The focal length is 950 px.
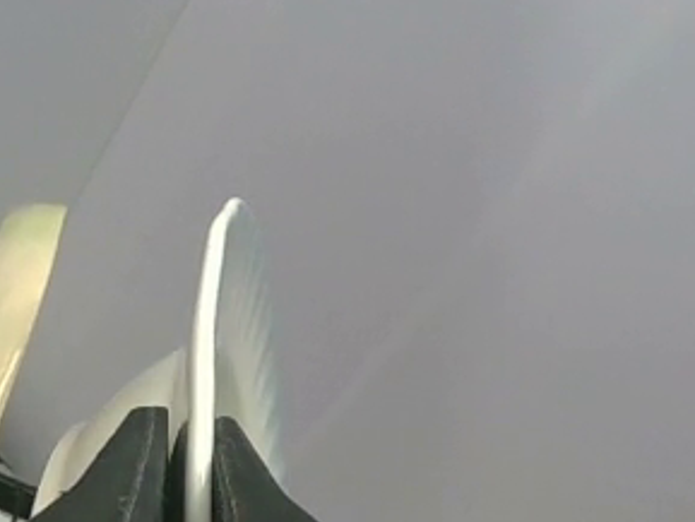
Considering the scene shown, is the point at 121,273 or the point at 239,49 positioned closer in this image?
the point at 239,49

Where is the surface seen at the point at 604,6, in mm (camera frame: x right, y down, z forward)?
(135, -136, 542)

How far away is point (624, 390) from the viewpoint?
22.21 inches

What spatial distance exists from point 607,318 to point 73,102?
349 millimetres

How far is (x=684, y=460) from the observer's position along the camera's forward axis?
1.830ft

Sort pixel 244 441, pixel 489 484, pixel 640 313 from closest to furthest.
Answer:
pixel 244 441 → pixel 640 313 → pixel 489 484

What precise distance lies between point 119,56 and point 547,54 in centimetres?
26.1

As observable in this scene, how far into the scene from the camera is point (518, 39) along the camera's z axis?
561 millimetres

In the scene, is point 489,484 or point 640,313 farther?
point 489,484

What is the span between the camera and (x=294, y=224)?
62.4 centimetres

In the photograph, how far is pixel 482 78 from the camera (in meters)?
0.571

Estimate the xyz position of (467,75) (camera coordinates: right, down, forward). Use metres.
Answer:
(0.067, -0.107, 0.573)

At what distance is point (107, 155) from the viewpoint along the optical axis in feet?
2.192

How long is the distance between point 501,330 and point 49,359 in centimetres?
35.0

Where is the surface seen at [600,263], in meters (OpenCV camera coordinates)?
(0.139, 0.002, 0.560)

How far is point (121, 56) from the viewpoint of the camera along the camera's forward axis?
604 millimetres

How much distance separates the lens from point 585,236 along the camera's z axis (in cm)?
56.1

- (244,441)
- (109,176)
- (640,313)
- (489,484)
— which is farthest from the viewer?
(109,176)

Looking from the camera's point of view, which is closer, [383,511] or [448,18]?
[448,18]

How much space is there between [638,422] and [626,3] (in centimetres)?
23.0

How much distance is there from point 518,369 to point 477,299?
0.048 metres

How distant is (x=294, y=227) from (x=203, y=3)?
0.160 meters

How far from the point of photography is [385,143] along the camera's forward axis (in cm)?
59.6
